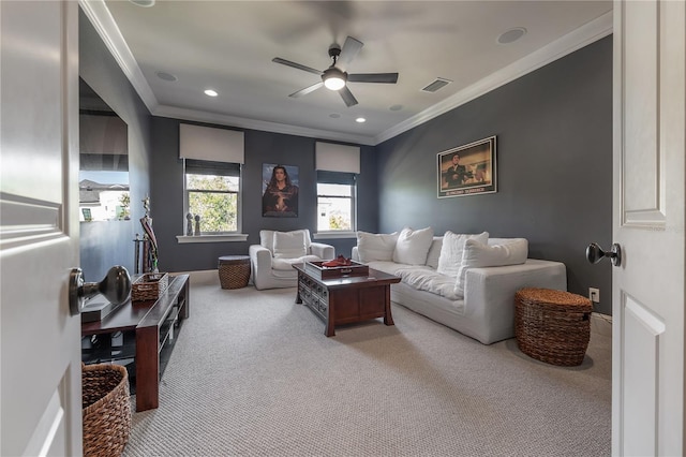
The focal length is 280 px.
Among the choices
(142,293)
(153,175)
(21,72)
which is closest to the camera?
(21,72)

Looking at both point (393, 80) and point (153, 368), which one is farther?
point (393, 80)

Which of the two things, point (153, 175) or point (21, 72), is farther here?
point (153, 175)

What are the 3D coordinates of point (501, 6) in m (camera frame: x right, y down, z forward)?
(1.28, -1.80, 2.27)

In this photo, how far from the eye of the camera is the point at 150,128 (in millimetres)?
4207

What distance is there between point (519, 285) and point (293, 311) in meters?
2.27

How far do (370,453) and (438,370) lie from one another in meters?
0.87

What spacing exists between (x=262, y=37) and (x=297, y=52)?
38cm

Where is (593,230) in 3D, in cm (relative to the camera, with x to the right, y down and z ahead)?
(227, 1, 253)

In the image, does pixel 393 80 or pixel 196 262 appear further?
pixel 196 262

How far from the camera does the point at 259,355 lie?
2.16m

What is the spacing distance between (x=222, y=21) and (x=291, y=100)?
156cm

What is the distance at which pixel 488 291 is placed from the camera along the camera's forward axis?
2279 millimetres

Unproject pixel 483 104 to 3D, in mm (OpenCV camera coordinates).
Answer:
(1788, -1570, 3543)

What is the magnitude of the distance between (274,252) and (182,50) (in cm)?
289

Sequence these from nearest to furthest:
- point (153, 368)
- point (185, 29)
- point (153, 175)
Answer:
point (153, 368) → point (185, 29) → point (153, 175)

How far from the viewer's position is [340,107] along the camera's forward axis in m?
4.25

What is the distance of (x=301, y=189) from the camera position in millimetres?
5309

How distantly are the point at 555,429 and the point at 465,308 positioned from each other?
1091 mm

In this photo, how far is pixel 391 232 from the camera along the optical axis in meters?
5.45

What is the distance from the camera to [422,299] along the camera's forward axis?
9.75 ft

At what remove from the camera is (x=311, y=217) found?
5.41 meters

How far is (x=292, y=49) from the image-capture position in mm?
2844
